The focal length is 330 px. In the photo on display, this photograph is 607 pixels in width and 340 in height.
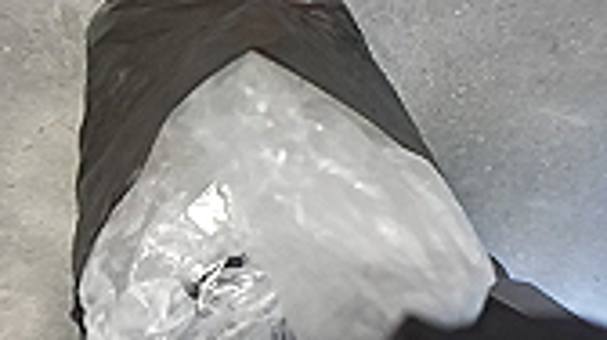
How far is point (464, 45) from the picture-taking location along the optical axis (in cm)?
65.6

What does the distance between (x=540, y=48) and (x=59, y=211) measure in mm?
978

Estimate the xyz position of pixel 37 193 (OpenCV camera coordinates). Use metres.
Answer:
(-0.356, 0.031, 0.440)

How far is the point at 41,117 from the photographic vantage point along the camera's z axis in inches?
16.77

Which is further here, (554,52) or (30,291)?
(554,52)

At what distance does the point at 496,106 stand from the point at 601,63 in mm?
380

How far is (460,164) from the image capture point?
27.62 inches

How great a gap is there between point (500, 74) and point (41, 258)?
89.1 cm

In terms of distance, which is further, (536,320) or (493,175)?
(493,175)

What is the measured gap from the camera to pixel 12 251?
17.43 inches

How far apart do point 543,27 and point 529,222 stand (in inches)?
18.20

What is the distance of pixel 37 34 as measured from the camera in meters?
0.410

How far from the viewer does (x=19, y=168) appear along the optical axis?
0.427 meters

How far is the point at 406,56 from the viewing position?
0.608 metres

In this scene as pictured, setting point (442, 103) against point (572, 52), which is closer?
point (442, 103)

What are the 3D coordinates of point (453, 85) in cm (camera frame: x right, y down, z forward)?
(30.3, -17.2, 66.2)

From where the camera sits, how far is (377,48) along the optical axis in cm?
58.1

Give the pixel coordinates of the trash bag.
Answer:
(261, 171)
